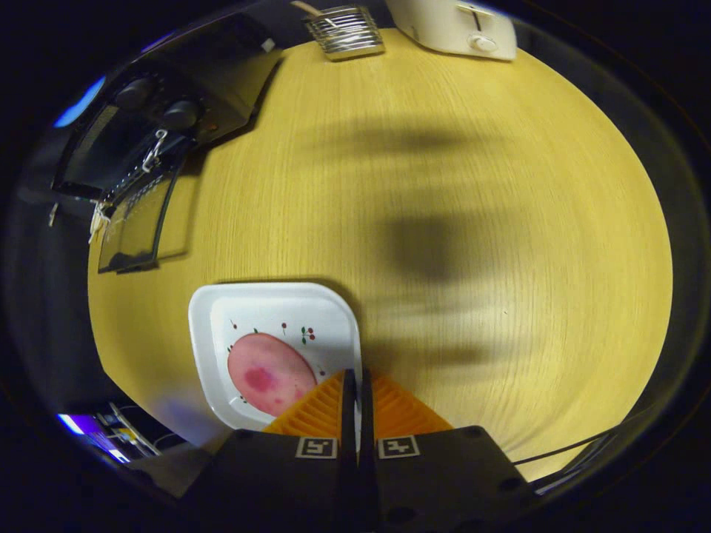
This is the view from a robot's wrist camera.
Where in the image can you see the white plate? column 229, row 310
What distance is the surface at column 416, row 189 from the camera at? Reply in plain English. The surface at column 416, row 189 has a depth from the camera of 5.7 inches.
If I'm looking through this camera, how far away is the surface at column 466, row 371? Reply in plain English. The camera sees the surface at column 466, row 371 at a depth of 5.0 inches.
